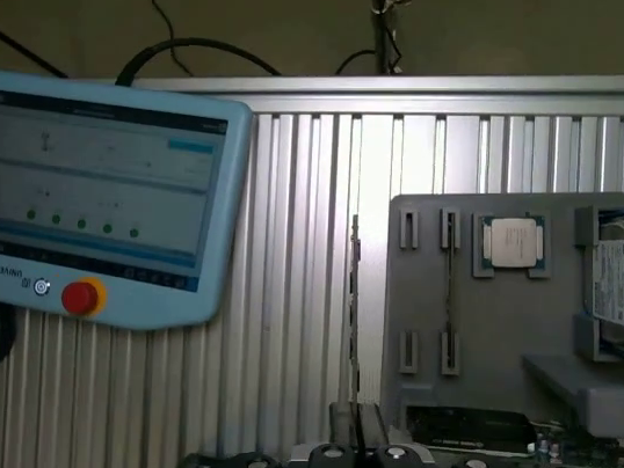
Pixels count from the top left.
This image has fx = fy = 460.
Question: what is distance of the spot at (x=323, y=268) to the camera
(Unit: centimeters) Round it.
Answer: 44

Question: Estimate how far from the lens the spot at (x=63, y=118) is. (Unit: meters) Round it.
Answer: 0.45

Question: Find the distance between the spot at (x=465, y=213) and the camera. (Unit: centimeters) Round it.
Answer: 42

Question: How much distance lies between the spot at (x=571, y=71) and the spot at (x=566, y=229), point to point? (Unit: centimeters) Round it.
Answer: 100

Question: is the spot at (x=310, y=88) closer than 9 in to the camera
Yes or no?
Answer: no

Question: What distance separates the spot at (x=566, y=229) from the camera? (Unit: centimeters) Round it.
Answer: 40

